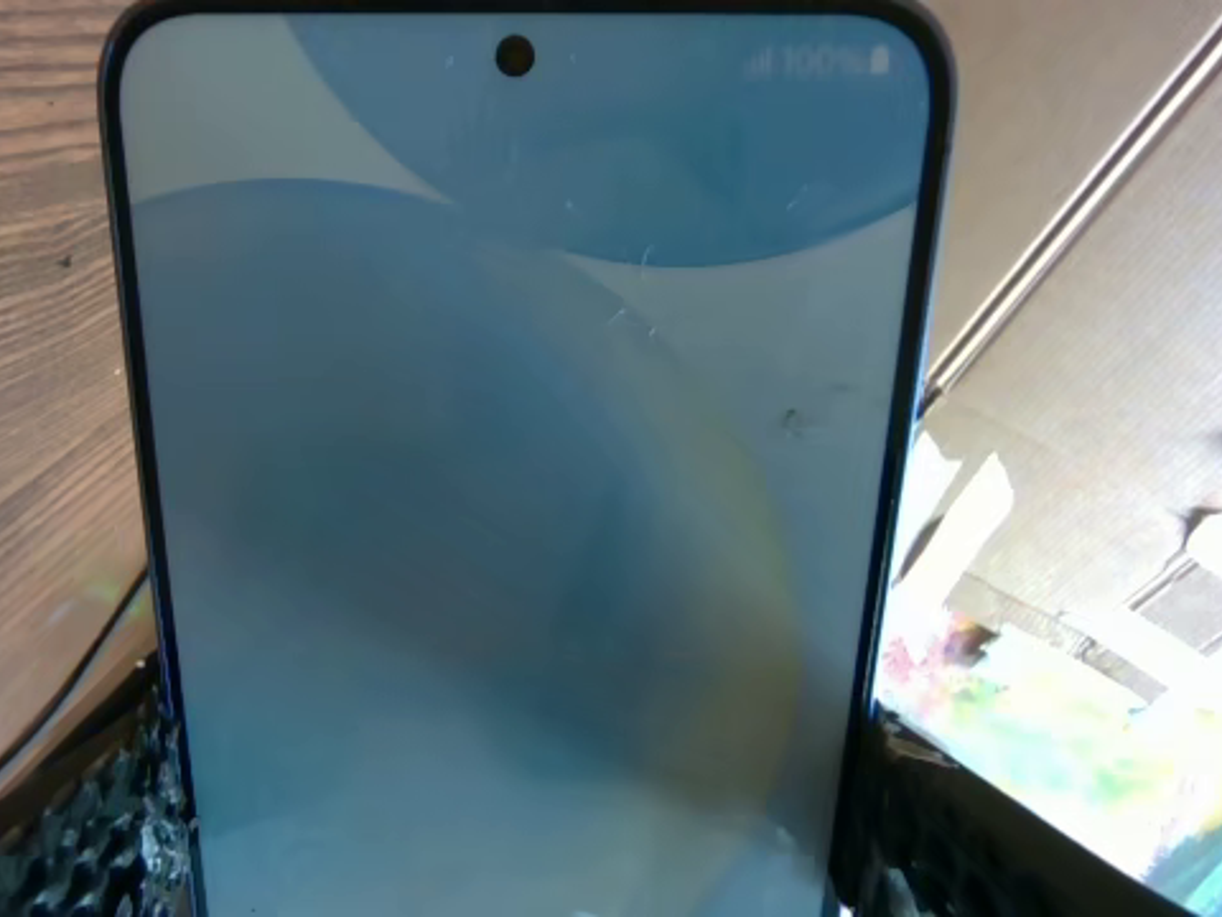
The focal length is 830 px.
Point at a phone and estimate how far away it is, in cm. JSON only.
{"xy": [525, 238], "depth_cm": 7.8}
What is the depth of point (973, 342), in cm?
80.4
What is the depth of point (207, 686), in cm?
9.1
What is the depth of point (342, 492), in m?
0.08
